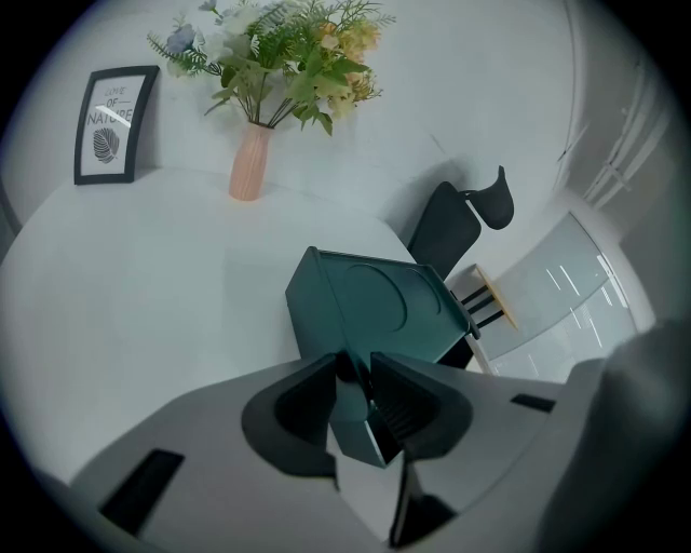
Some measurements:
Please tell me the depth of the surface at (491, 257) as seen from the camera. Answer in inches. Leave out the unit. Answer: 74.4
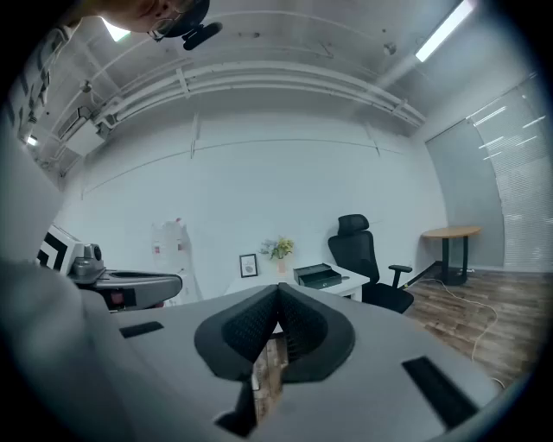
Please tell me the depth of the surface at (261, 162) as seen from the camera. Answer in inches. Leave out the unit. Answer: 51.5
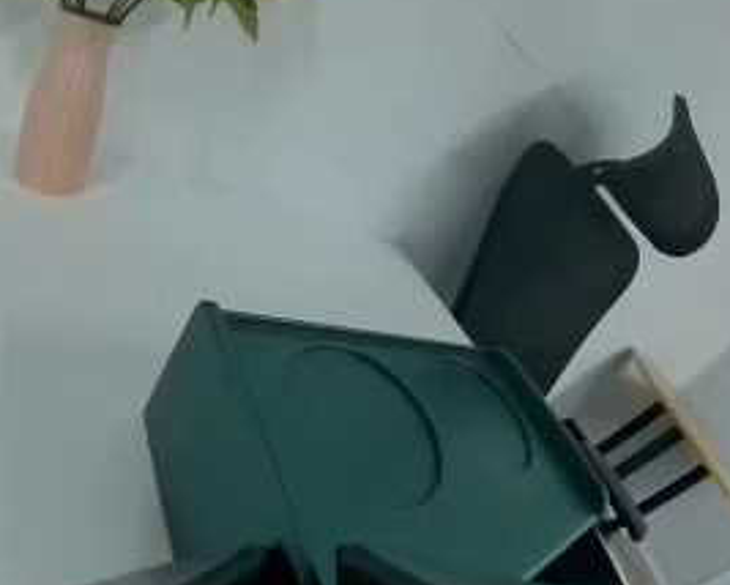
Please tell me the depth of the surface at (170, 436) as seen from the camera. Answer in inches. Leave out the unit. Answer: 5.9
